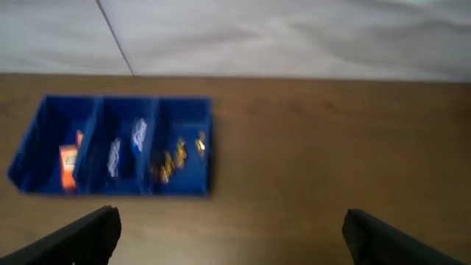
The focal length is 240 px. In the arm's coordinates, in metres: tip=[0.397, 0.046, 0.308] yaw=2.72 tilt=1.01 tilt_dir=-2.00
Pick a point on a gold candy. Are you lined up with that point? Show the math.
Gold candy: at (180, 153)
Going straight down, the gripper lands at: (231, 254)
Error right in the image: about -0.100 m
Error up in the image: about 0.168 m
Image right, in the arm's axes = (cos(yaw), sin(yaw)) = (cos(2.72), sin(2.72)) = (-0.912, 0.409)
Image up, in the arm's axes = (-sin(yaw), cos(yaw)) = (-0.409, -0.912)
Move = error right * image right + error up * image up = -0.100 * (-0.912, 0.409) + 0.168 * (-0.409, -0.912) = (0.022, -0.194) m
New position = tip + move = (0.397, 0.046) + (0.022, -0.194) = (0.419, -0.148) m
Distance to move = sqrt(0.022^2 + (-0.194)^2) = 0.195 m
Lined up (within 0.02 m)? 0.195 >= 0.02, so no
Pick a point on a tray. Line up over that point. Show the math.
Tray: at (101, 116)
Going straight down, the gripper lands at: (231, 254)
Error right in the image: about -0.230 m
Error up in the image: about 0.203 m
Image right, in the arm's axes = (cos(yaw), sin(yaw)) = (cos(2.72), sin(2.72)) = (-0.912, 0.409)
Image up, in the arm's axes = (-sin(yaw), cos(yaw)) = (-0.409, -0.912)
Move = error right * image right + error up * image up = -0.230 * (-0.912, 0.409) + 0.203 * (-0.409, -0.912) = (0.127, -0.279) m
New position = tip + move = (0.397, 0.046) + (0.127, -0.279) = (0.524, -0.233) m
Distance to move = sqrt(0.127^2 + (-0.279)^2) = 0.307 m
Lined up before moving (within 0.02 m)? 0.307 >= 0.02, so no
